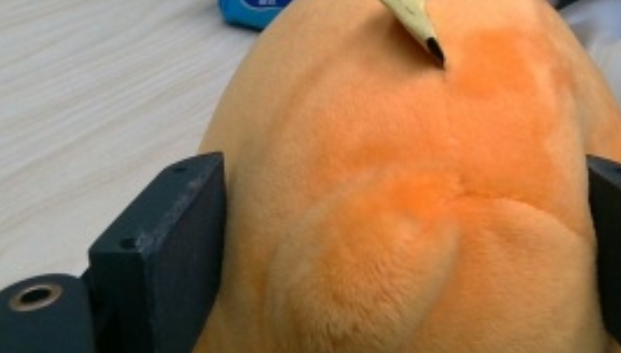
* **the spot at (328,300) range from camera:** 6.8 centimeters.
* **the spot at (96,190) depth value:** 20.6 centimeters.
* **camera depth of the spot at (360,202):** 7.2 centimeters.
* **the spot at (134,33) z-depth:** 30.4 centimeters.
* **the spot at (328,300) to the spot at (391,319) dist:** 0.9 centimeters.
* **depth to the spot at (391,319):** 6.6 centimeters.
* **the spot at (533,122) observed depth:** 7.7 centimeters.
* **the spot at (402,190) distance to camera:** 7.2 centimeters.
